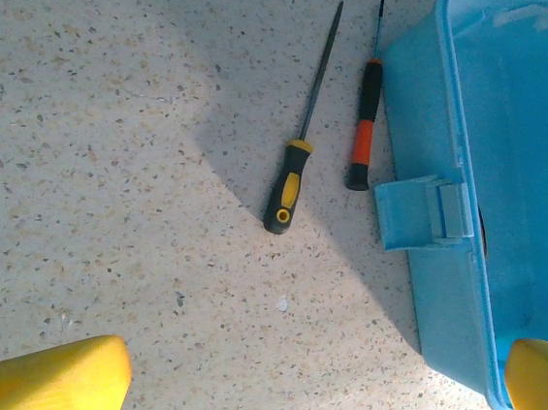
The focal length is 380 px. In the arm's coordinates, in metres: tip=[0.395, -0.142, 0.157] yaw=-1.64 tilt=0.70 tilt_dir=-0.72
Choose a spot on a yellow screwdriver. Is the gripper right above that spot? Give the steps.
Yellow screwdriver: at (285, 192)
Where the gripper would land: (204, 293)
Offset right in the picture ≈ 0.045 m
Offset up in the picture ≈ 0.061 m
Picture right, in the arm's axes = (cos(yaw), sin(yaw)) = (cos(-1.64), sin(-1.64)) = (-0.069, -0.998)
Picture up, in the arm's axes = (-sin(yaw), cos(yaw)) = (0.998, -0.069)
Move = offset right × picture right + offset up × picture up = 0.045 × (-0.069, -0.998) + 0.061 × (0.998, -0.069) = (0.058, -0.049) m
Target = tip + move = (0.395, -0.142) + (0.058, -0.049) = (0.453, -0.191) m
Length of the move = √(0.058² + (-0.049)²) = 0.076 m
Lined up (within 0.02 m)? 0.076 ≥ 0.02, so no
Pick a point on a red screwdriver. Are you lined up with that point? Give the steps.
Red screwdriver: at (373, 71)
Where the gripper would land: (204, 293)
Offset right in the picture ≈ 0.113 m
Offset up in the picture ≈ 0.153 m
Picture right, in the arm's axes = (cos(yaw), sin(yaw)) = (cos(-1.64), sin(-1.64)) = (-0.069, -0.998)
Picture up, in the arm's axes = (-sin(yaw), cos(yaw)) = (0.998, -0.069)
Move = offset right × picture right + offset up × picture up = 0.113 × (-0.069, -0.998) + 0.153 × (0.998, -0.069) = (0.145, -0.123) m
Target = tip + move = (0.395, -0.142) + (0.145, -0.123) = (0.540, -0.265) m
Length of the move = √(0.145² + (-0.123)²) = 0.190 m
Lined up (within 0.02 m)? 0.190 ≥ 0.02, so no
